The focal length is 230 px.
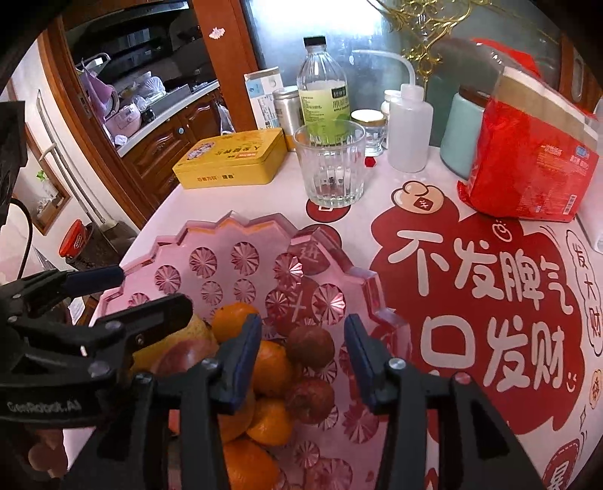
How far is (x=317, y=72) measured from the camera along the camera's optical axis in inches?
9.50

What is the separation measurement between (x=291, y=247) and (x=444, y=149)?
1.011 ft

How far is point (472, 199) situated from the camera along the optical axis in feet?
0.760

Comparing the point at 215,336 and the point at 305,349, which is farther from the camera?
the point at 215,336

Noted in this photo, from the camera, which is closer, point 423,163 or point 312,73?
point 312,73

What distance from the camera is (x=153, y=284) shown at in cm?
19.3

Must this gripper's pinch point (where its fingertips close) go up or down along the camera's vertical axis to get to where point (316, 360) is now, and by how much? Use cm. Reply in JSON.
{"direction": "down", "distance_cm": 2.9}

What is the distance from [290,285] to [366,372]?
0.113 m

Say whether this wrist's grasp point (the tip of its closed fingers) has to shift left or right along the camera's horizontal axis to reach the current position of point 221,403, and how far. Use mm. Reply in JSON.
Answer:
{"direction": "left", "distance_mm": 27}

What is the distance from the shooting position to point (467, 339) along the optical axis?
0.528 ft

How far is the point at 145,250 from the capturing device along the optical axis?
29.7cm

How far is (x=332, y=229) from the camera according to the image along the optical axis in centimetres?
25.7

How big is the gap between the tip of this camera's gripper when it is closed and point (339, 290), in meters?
0.038

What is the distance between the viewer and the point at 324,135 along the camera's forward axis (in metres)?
0.304

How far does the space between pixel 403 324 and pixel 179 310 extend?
0.390 feet

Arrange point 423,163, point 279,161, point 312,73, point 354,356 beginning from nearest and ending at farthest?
point 354,356, point 312,73, point 423,163, point 279,161

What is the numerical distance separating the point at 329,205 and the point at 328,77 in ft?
0.622

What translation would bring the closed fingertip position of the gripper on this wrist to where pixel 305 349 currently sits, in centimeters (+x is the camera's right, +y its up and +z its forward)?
(0.1, -2.2, 1.4)

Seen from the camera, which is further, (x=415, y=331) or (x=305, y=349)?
(x=415, y=331)

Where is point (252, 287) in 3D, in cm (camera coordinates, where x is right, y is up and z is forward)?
(-4.4, -2.4, 19.8)

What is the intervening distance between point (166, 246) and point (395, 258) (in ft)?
0.747

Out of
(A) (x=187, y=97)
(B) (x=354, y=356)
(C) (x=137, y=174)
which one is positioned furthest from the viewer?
(A) (x=187, y=97)

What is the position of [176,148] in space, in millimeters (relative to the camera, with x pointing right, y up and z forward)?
(-722, 639, 1072)

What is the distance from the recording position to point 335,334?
154mm

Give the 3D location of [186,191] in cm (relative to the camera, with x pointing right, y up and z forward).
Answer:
(-20.8, 12.3, 36.4)

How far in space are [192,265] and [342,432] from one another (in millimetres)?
188

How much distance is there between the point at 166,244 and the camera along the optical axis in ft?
0.640
